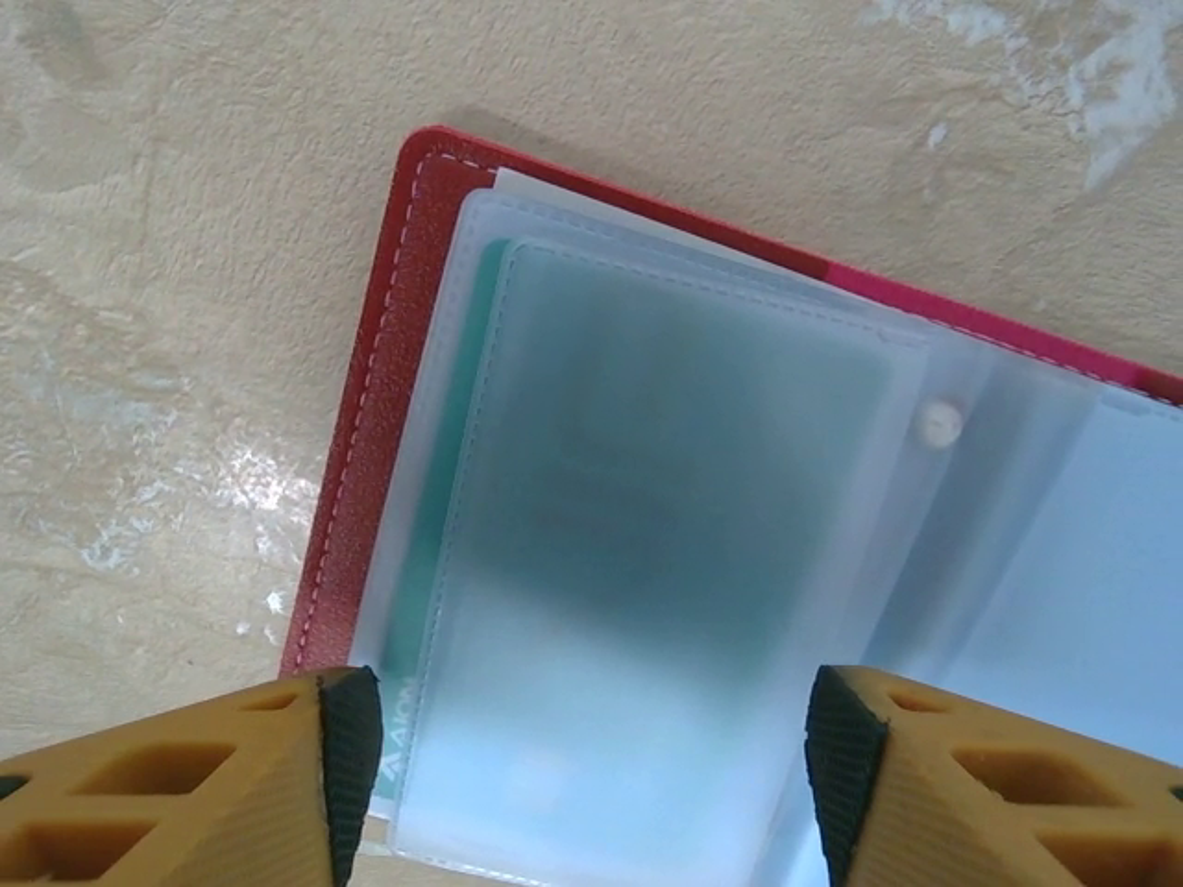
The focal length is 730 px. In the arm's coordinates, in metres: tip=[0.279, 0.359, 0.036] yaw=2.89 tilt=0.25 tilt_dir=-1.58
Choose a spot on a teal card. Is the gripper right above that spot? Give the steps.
Teal card: at (647, 557)
Where the gripper would land: (596, 667)
Offset right in the image ≈ 0.007 m
Offset up in the image ≈ 0.017 m
Image right, in the arm's axes = (cos(yaw), sin(yaw)) = (cos(2.89), sin(2.89)) = (-0.969, 0.249)
Image up, in the arm's axes = (-sin(yaw), cos(yaw)) = (-0.249, -0.969)
Move = offset right × image right + offset up × image up = 0.007 × (-0.969, 0.249) + 0.017 × (-0.249, -0.969) = (-0.011, -0.015) m
New position = tip + move = (0.279, 0.359) + (-0.011, -0.015) = (0.268, 0.344) m
Distance to move = √((-0.011)² + (-0.015)²) = 0.019 m
Lined up (within 0.02 m)? 0.019 < 0.02, so yes
